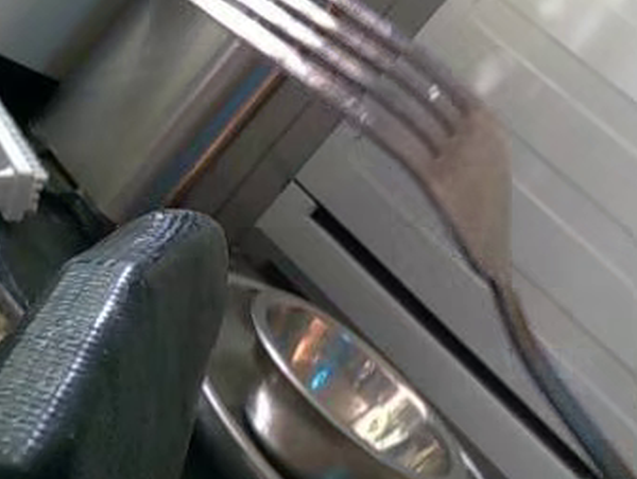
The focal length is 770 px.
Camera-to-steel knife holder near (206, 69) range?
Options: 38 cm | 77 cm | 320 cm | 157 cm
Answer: 38 cm
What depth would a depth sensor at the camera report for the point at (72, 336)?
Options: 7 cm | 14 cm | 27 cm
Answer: 7 cm
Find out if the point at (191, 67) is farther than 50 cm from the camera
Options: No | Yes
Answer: No
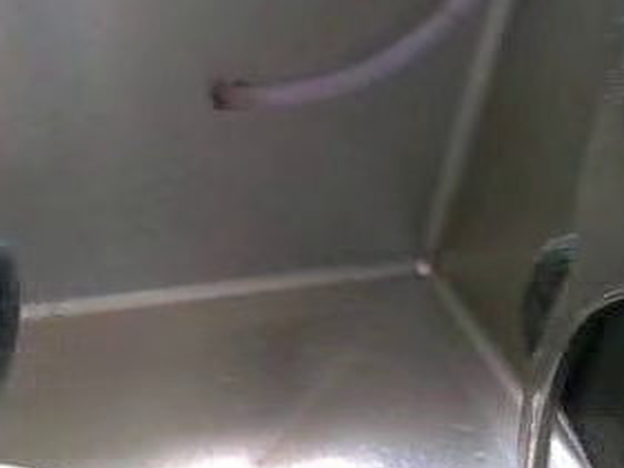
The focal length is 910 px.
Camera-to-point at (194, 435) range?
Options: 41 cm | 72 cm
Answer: 41 cm
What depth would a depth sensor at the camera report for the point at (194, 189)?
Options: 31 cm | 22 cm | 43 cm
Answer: 43 cm
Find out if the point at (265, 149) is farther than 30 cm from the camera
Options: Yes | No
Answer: Yes
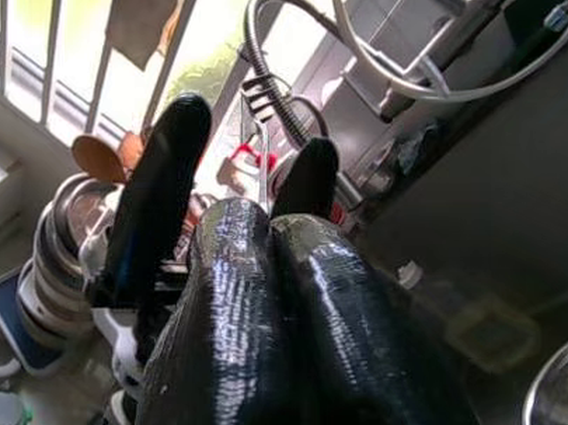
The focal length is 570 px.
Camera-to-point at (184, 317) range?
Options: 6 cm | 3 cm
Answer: 6 cm
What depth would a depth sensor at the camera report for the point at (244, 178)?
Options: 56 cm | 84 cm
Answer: 84 cm
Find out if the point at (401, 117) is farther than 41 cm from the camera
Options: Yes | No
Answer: Yes
